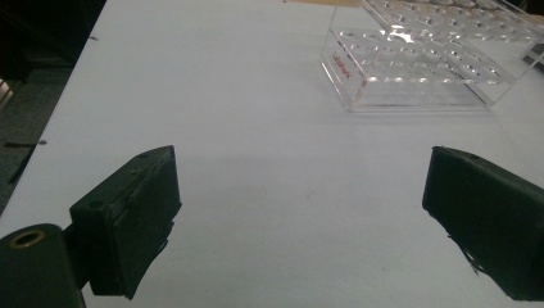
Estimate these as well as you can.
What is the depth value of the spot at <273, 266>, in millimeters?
138 millimeters
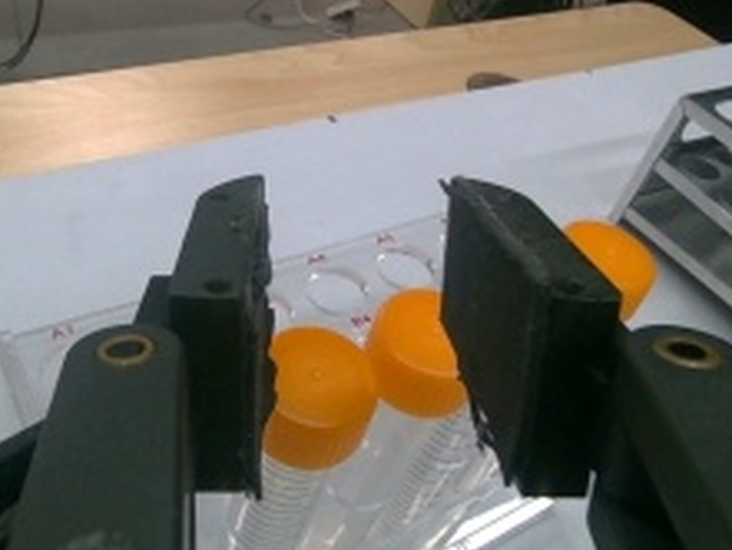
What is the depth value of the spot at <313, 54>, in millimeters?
463 millimeters
